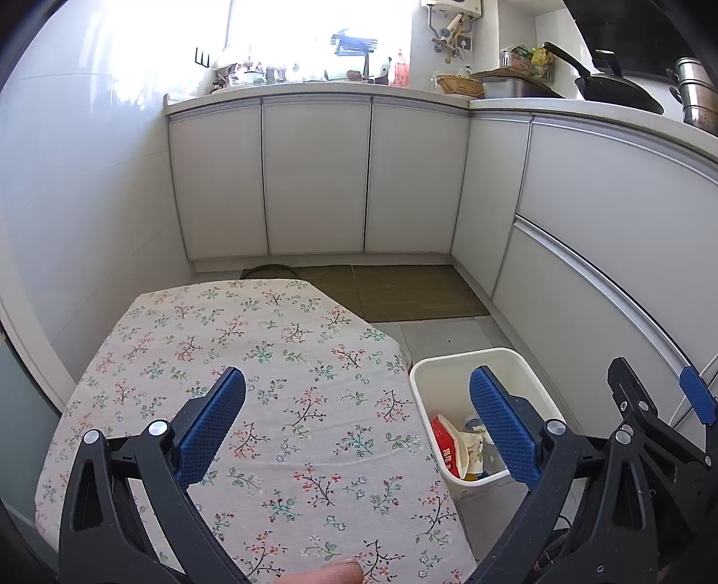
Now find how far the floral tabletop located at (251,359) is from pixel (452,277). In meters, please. 0.994 meters
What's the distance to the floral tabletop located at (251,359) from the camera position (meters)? 0.419 meters
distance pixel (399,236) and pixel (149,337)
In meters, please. 0.989 meters
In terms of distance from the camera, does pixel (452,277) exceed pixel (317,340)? yes
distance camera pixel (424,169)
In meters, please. 0.996 meters
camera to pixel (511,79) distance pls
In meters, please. 0.591 meters
